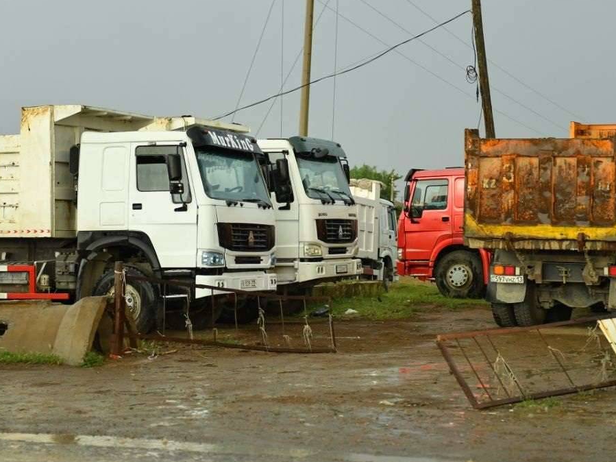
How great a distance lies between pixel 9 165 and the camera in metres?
17.0

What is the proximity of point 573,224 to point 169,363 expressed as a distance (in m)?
5.73

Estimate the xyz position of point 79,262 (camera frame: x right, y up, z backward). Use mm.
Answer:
(-3270, -455, -16682)

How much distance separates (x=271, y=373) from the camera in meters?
11.8

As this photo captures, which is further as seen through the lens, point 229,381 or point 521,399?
point 229,381

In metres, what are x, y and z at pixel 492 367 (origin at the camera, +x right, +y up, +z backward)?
(1.64, -1.22, -10.40)

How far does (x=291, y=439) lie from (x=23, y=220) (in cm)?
978

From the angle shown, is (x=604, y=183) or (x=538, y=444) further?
(x=604, y=183)

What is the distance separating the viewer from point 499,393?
1020 centimetres

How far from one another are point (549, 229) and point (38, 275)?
7.32m

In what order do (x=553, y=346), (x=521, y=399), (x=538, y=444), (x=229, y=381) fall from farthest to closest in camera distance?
(x=553, y=346), (x=229, y=381), (x=521, y=399), (x=538, y=444)

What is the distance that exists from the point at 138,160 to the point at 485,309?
808 cm

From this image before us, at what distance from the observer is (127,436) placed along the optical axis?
326 inches

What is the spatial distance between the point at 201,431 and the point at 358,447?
130 centimetres

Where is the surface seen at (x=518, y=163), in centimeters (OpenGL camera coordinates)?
(281, 90, -1555)

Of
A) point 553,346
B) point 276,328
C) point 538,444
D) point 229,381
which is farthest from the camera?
point 276,328

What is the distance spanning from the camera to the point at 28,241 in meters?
17.3

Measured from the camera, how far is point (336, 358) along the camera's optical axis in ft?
43.4

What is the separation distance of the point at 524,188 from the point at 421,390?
18.6 feet

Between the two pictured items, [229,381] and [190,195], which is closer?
[229,381]

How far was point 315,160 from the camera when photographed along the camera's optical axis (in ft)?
62.9

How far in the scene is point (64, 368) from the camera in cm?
1224

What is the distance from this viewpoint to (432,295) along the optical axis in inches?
988
